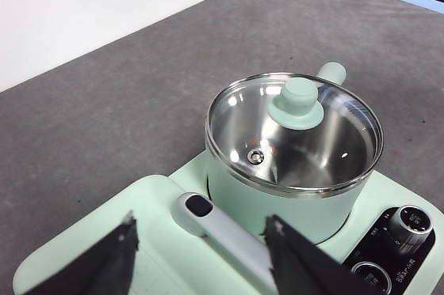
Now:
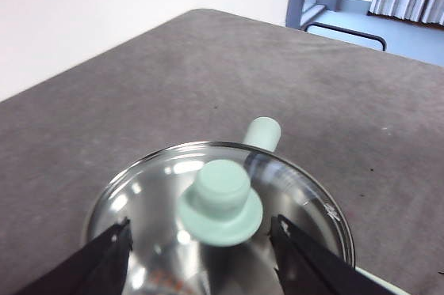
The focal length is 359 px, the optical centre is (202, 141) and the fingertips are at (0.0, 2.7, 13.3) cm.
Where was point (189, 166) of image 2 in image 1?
[275, 90]
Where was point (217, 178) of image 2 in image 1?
[297, 86]
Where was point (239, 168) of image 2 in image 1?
[312, 82]
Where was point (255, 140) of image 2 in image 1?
[324, 78]
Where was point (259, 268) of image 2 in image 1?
[310, 167]
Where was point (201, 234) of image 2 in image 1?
[282, 121]
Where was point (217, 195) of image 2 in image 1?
[295, 96]
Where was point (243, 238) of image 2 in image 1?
[308, 127]
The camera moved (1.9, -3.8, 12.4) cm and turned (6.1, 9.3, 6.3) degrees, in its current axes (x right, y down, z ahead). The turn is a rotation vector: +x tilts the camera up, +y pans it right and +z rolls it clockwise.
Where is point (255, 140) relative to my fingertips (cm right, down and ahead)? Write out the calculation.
Match in image 1: (324, 78)
Lens distortion: small
With the camera's turn undone = (324, 78) rotated by (-6.1, -9.3, -6.3) degrees = (256, 109)
Shift in y = 109 - 140 = -31 px
Pixels from centre = 109 - 141 = -32 px
Depth = (focal length · move down - pixels from centre · move ahead) / shift = (359 · (-3.8) - (-32) · 12.4) / (-31) = (-1364.2 - (-396.8)) / (-31) = -967.4 / (-31) = 31.2 cm
Right of the camera = (x - centre x) · depth / focal length = (255 - 202) · 31.2 / 359 = 4.6 cm
Down from the camera = (y - centre y) · depth / focal length = (140 - 141) · 31.2 / 359 = -0.1 cm
From the fingertips = (right, down, depth) - fingertips = (4.6, -0.1, 31.2) - (0.0, 2.7, 13.3) = (4.6, -2.8, 17.9) cm
Between the fingers? no
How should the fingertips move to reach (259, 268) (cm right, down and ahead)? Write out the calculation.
Match in image 1: (310, 167)
Lens distortion: small
With the camera's turn undone = (310, 167) rotated by (-6.1, -9.3, -6.3) degrees = (254, 196)
Shift in y = 196 - 268 = -72 px
Pixels from centre = 196 - 141 = 55 px
Depth = (focal length · move down - pixels from centre · move ahead) / shift = (359 · (-3.8) - 55 · 12.4) / (-72) = (-1364.2 - 682) / (-72) = -2046.2 / (-72) = 28.4 cm
Right of the camera = (x - centre x) · depth / focal length = (259 - 202) · 28.4 / 359 = 4.5 cm
Down from the camera = (y - centre y) · depth / focal length = (268 - 141) · 28.4 / 359 = 10.0 cm
From the fingertips = (right, down, depth) - fingertips = (4.5, 10.0, 28.4) - (0.0, 2.7, 13.3) = (4.5, 7.3, 15.1) cm
Between the fingers? no
